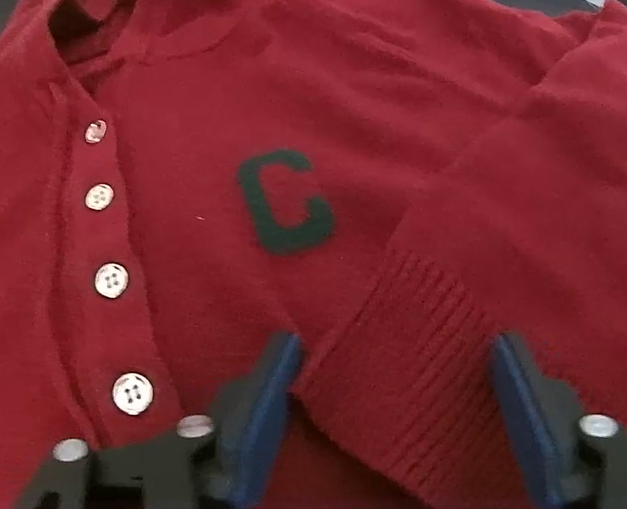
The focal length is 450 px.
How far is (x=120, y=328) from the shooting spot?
131mm

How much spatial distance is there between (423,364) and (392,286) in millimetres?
27

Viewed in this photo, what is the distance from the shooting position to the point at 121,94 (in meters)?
0.195

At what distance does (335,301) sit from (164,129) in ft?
0.359

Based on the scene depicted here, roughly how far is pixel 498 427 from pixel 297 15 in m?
0.218

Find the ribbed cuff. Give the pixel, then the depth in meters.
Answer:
[405,383], 0.118 meters

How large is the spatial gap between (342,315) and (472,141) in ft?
0.318

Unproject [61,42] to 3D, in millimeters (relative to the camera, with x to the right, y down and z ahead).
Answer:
(-176, -133, 237)

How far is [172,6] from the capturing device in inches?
8.77

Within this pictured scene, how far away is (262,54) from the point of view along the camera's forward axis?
20.7cm

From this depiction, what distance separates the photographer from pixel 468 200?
15.1 centimetres

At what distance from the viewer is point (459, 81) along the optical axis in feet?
0.658

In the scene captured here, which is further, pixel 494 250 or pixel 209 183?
pixel 209 183

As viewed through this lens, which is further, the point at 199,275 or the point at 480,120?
the point at 480,120

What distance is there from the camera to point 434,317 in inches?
5.06

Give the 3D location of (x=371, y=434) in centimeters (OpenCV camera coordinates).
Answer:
(1.4, 4.8, 11.2)

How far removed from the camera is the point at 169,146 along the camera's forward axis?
177 mm

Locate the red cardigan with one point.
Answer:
[376, 138]

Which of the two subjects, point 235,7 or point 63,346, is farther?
point 235,7
